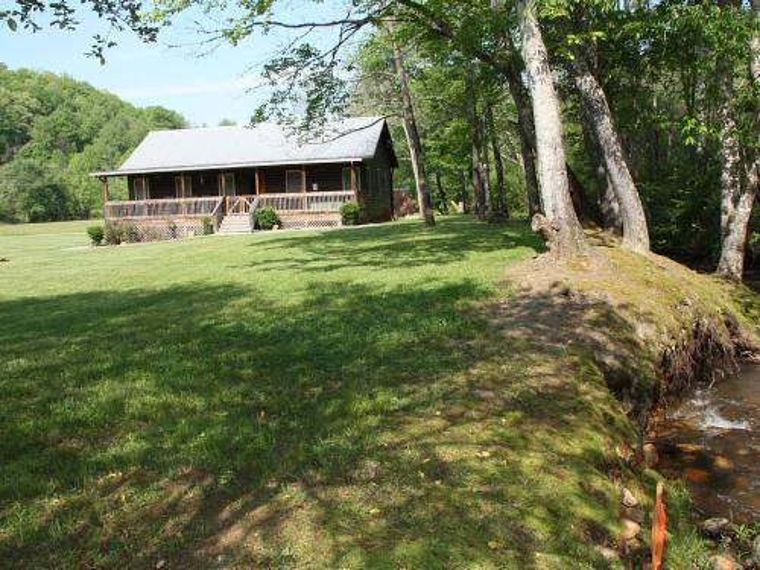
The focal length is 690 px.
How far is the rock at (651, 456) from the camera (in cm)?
549.2
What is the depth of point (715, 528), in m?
4.363
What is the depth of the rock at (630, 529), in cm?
394.7
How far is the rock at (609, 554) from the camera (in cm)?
364.5
